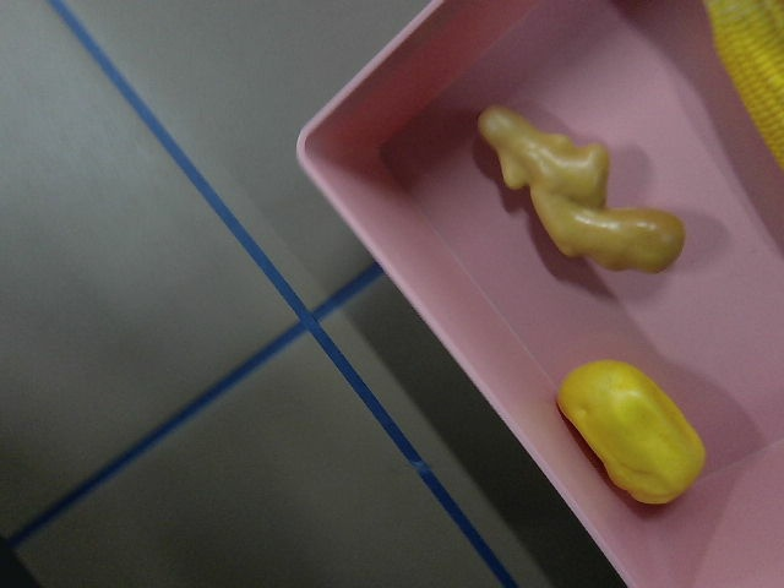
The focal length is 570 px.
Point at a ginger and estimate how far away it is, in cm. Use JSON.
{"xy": [581, 210], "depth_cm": 32.6}
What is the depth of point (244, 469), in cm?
45.9
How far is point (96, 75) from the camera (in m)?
0.41
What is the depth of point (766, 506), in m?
0.32
